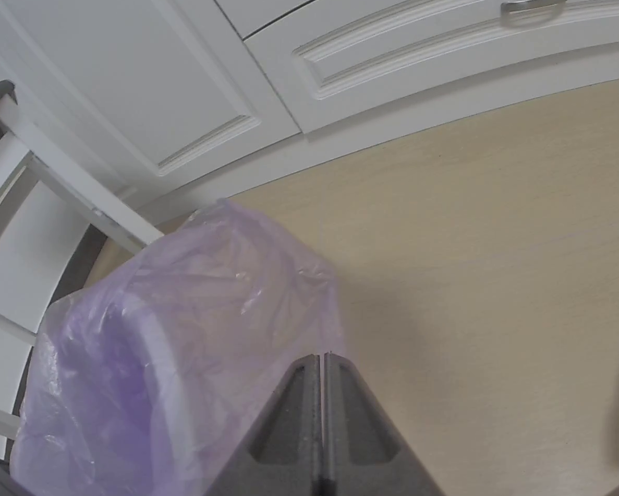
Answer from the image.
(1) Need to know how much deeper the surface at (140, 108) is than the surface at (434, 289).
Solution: 12.2 cm
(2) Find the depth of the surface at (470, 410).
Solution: 20.7 cm
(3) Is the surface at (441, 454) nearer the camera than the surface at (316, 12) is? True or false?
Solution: true
